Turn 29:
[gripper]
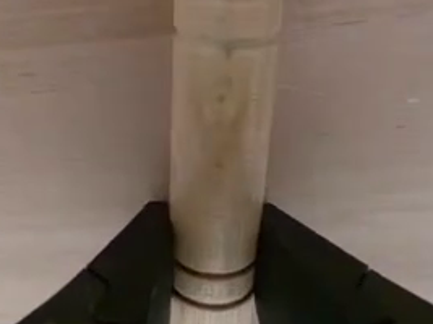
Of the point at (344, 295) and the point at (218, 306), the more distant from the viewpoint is the point at (218, 306).
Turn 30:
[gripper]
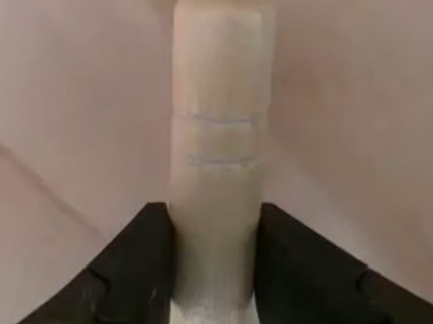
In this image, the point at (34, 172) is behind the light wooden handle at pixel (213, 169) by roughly 3 cm.
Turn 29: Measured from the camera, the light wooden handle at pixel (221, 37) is 8 cm away.
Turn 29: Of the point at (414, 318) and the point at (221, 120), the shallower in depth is the point at (414, 318).
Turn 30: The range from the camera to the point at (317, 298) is 7 cm.
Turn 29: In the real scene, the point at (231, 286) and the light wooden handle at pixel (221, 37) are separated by 4 cm, point to point.
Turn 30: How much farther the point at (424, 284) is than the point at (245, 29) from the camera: 7 cm.
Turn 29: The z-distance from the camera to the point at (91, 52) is 9 cm.
